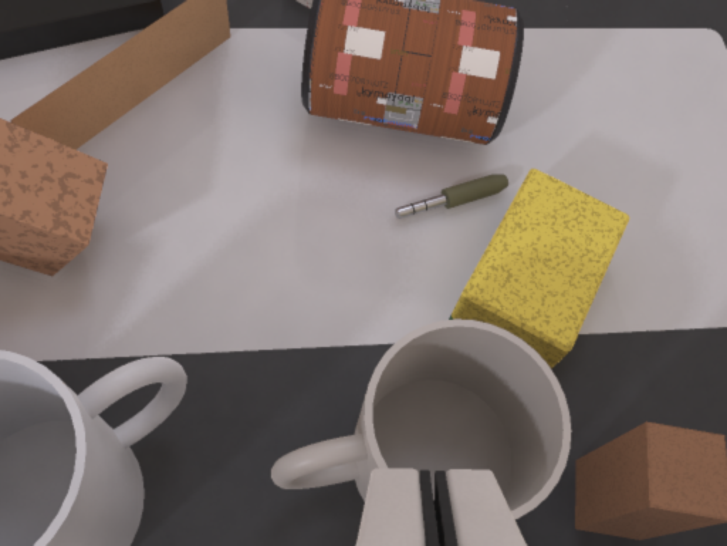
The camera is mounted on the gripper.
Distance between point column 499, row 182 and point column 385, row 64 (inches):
3.6
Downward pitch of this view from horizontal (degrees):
64
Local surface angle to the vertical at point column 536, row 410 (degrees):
0
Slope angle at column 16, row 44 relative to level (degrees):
90
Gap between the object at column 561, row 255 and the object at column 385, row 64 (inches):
1.1
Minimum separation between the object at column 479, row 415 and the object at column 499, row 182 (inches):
3.5
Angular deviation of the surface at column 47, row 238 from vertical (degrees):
0
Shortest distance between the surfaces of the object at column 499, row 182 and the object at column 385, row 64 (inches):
0.7
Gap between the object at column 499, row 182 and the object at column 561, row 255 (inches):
0.3
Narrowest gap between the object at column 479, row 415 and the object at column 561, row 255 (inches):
1.0
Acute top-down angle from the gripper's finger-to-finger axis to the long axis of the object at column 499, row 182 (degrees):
23
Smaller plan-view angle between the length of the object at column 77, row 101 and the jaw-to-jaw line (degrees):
50
